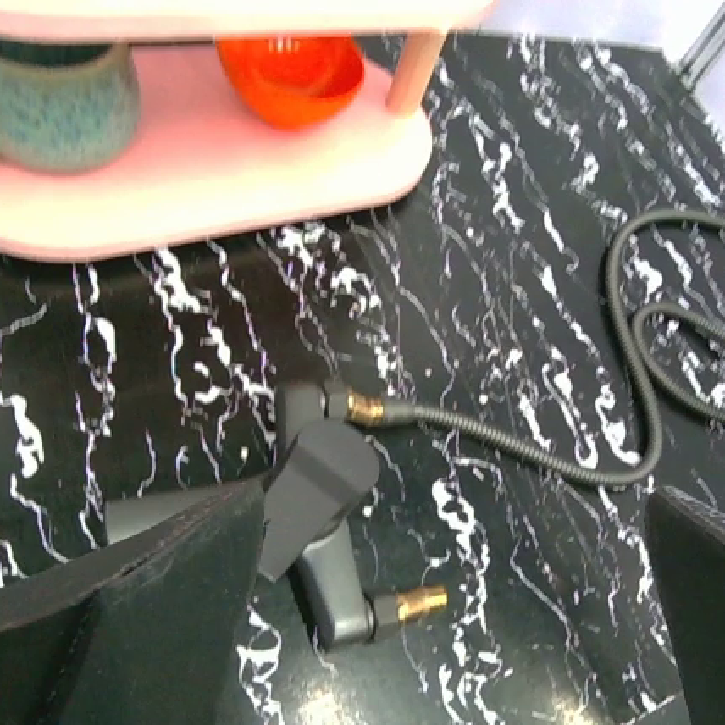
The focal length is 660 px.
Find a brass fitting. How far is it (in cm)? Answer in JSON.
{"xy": [419, 602], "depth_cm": 40.7}
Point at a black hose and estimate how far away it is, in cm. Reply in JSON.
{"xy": [646, 371], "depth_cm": 60.1}
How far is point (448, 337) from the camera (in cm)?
54.1
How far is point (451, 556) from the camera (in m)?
0.46
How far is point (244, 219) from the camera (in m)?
0.50
